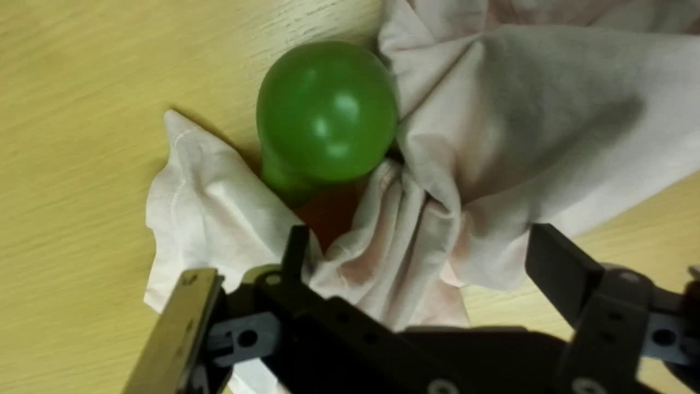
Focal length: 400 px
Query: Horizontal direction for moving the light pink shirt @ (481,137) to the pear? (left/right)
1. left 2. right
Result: 1
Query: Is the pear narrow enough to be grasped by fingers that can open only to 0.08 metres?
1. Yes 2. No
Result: 1
